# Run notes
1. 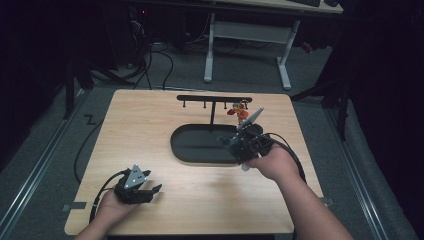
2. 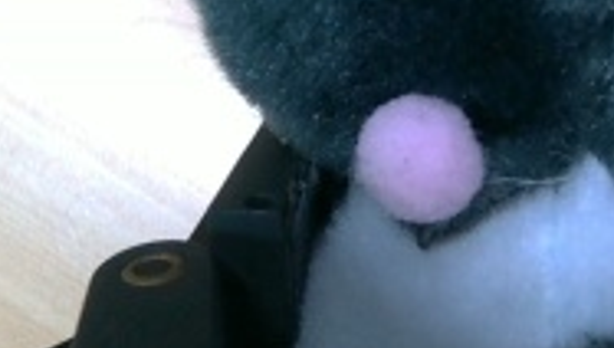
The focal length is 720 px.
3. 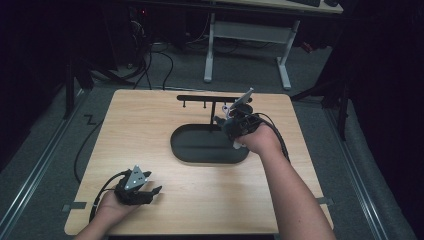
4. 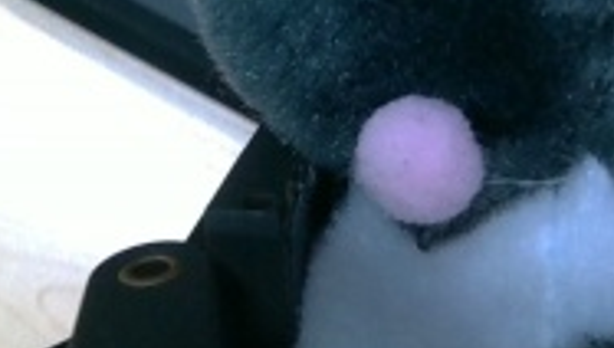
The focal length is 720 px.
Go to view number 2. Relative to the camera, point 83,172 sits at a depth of 0.26 m.
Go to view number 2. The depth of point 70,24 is 0.26 m.
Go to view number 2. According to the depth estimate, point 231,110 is 0.25 m from the camera.
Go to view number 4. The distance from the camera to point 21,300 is 0.26 m.
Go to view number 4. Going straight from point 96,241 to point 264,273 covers 0.19 m.
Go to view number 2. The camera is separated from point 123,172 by 0.26 m.
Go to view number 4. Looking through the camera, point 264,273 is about 0.08 m away.
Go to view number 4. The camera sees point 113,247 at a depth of 0.25 m.
